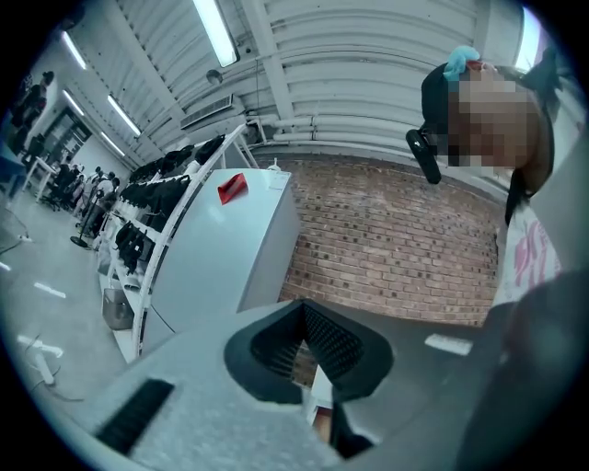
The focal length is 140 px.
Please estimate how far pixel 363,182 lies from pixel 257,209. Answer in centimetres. 115.5 cm.
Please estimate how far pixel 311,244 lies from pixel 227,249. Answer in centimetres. 71.6 cm.
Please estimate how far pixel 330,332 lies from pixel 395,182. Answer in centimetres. 159.7 cm.
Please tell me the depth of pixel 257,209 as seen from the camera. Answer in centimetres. 56.6 cm.
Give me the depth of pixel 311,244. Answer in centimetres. 111.6 cm.
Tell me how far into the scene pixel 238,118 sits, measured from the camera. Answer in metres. 1.352 m.
